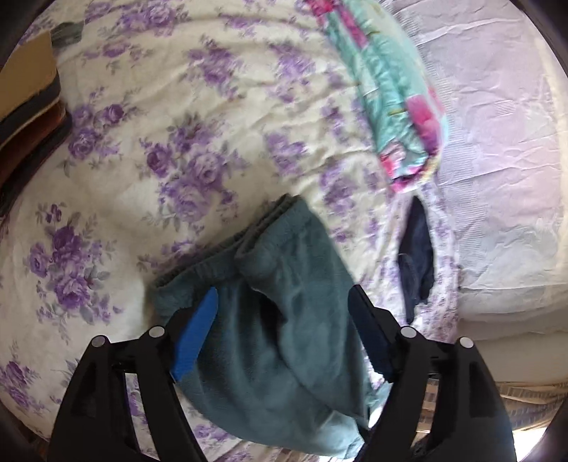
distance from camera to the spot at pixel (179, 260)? The spot at pixel (179, 260) sits about 11.8 cm away.
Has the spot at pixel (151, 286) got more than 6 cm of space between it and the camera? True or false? True.
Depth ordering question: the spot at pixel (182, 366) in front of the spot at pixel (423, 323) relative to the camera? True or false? True.
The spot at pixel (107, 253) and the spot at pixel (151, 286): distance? About 3.2 cm.
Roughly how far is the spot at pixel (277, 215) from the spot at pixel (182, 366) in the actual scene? Just about 12.4 cm.
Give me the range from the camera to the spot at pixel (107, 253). It's 8.7 cm away.
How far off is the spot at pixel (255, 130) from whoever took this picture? 15.5 cm or so.
